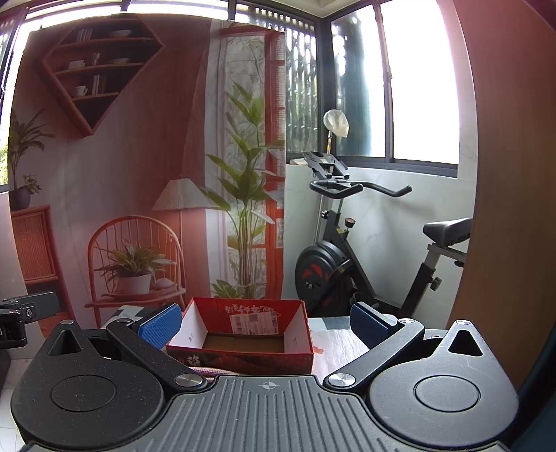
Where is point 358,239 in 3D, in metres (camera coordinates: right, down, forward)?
(0.580, -0.023, 1.553)

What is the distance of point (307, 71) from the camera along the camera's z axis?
1706 millimetres

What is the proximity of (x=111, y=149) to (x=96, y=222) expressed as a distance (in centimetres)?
28.6

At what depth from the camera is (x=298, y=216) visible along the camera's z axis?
1.69 meters

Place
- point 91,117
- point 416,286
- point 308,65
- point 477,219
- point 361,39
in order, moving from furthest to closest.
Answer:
point 308,65
point 361,39
point 416,286
point 91,117
point 477,219

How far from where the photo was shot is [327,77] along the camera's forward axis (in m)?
1.66

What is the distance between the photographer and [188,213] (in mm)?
1034

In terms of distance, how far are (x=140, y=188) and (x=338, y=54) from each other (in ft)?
5.82

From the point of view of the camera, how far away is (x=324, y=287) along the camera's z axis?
1.38m

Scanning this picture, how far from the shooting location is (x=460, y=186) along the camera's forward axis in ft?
2.99

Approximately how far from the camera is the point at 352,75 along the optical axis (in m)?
1.54

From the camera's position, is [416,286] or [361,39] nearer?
[416,286]

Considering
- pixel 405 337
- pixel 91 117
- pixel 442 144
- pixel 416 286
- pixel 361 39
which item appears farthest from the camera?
pixel 361 39

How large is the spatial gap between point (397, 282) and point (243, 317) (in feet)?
3.26

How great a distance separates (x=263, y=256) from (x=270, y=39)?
109.5 centimetres

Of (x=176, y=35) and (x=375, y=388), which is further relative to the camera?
(x=176, y=35)

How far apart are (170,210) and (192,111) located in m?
0.42

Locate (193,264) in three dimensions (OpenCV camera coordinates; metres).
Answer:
(-0.314, 0.095, 1.103)

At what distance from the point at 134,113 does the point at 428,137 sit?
4.781 feet

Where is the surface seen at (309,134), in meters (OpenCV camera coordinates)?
(0.343, -0.838, 1.872)

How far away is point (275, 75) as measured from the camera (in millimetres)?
1046

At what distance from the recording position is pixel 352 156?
5.458 feet

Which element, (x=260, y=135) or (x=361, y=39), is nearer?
(x=260, y=135)
